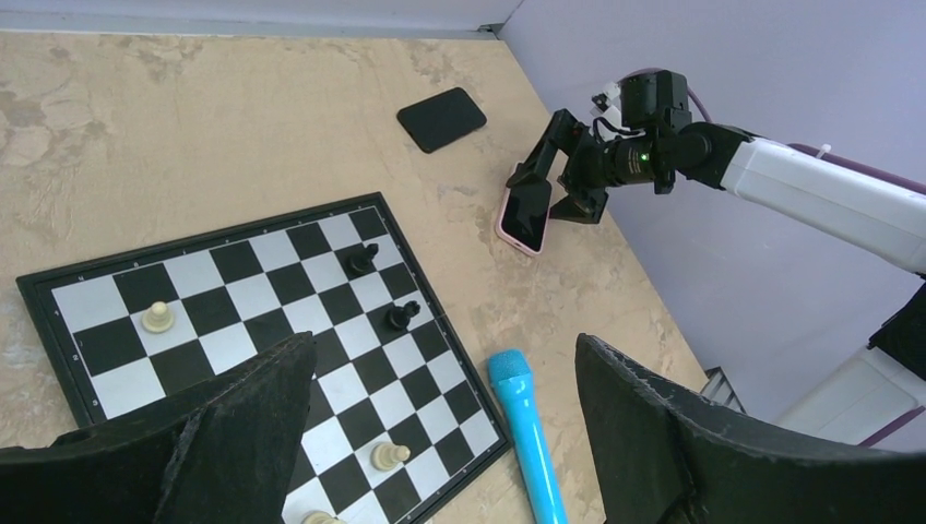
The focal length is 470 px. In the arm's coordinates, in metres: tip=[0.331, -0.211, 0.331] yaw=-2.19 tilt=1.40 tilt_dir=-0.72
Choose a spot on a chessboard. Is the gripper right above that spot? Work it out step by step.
Chessboard: at (442, 354)
Where the gripper would land: (253, 463)
Gap right in the picture ≈ 0.160 m
Gap up in the picture ≈ 0.118 m
Picture right, in the arm's axes = (cos(yaw), sin(yaw)) = (cos(-2.19), sin(-2.19)) = (-0.580, -0.814)
Picture up, in the arm's axes = (-sin(yaw), cos(yaw)) = (0.814, -0.580)
Move = gap right × picture right + gap up × picture up = 0.160 × (-0.580, -0.814) + 0.118 × (0.814, -0.580) = (0.003, -0.199) m
Goal = tip + move = (0.331, -0.211) + (0.003, -0.199) = (0.334, -0.410) m
Length of the move = √(0.003² + (-0.199)²) = 0.199 m
Lined up (within 0.02 m)? 0.199 ≥ 0.02, so no
